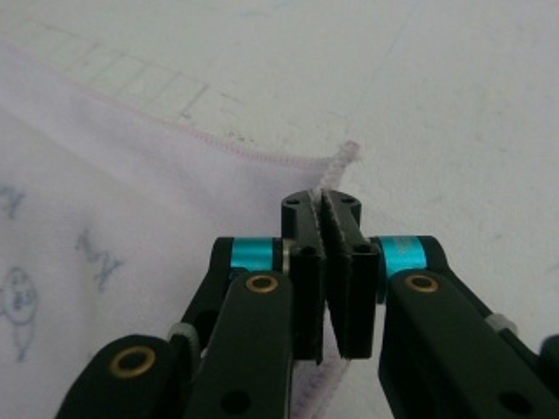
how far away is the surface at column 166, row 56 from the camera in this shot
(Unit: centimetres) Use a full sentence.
The surface at column 166, row 56 appears at a camera distance of 21.2 centimetres.
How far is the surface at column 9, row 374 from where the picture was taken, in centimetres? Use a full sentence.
Looking through the camera, the surface at column 9, row 374 is about 11.0 centimetres away.
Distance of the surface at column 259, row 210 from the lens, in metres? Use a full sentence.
Measured from the camera, the surface at column 259, row 210 is 0.156 metres away.
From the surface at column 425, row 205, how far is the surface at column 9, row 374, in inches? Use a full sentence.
The actual distance between the surface at column 425, row 205 and the surface at column 9, row 374 is close to 6.1 inches.
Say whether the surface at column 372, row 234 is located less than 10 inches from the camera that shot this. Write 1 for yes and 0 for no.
1
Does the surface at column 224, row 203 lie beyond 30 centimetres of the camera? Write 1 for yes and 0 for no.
0
